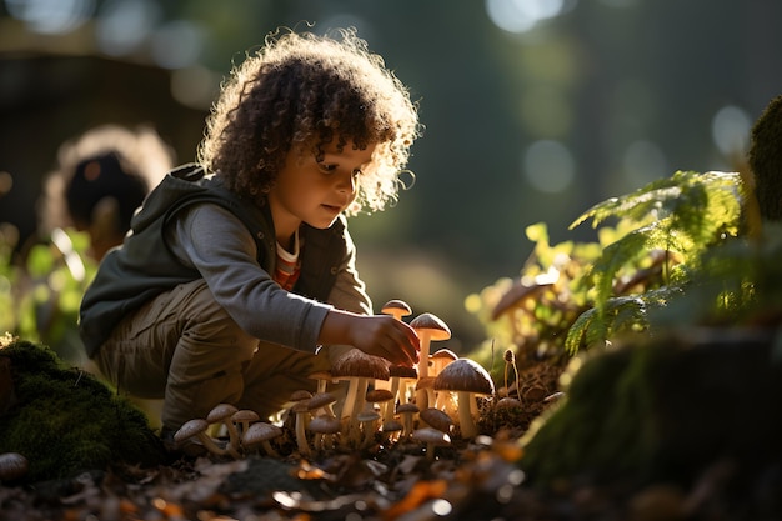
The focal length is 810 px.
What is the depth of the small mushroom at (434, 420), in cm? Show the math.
Endpoints: (419, 411), (452, 424)
Actual size ~ 15.2 cm
Size in the image = sqrt((452 - 419)**2 + (424 - 411)**2) = 35 px
Distance from the camera = focal length * actual size / size in the image = 810 * 15.2 / 35 = 351.8 cm
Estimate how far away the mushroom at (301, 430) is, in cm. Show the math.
Endpoints: (298, 401), (304, 455)
Actual size ~ 24.9 cm
Size in the image = sqrt((304 - 298)**2 + (455 - 401)**2) = 54 px
Distance from the camera = focal length * actual size / size in the image = 810 * 24.9 / 54 = 373.5 cm
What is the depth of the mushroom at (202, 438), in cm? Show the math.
Endpoints: (175, 432), (229, 446)
Actual size ~ 25.2 cm
Size in the image = sqrt((229 - 175)**2 + (446 - 432)**2) = 56 px
Distance from the camera = focal length * actual size / size in the image = 810 * 25.2 / 56 = 364.5 cm
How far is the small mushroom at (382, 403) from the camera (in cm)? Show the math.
Endpoints: (383, 389), (383, 419)
Actual size ~ 13.7 cm
Size in the image = 419 - 389 = 30 px
Distance from the camera = focal length * actual size / size in the image = 810 * 13.7 / 30 = 369.9 cm
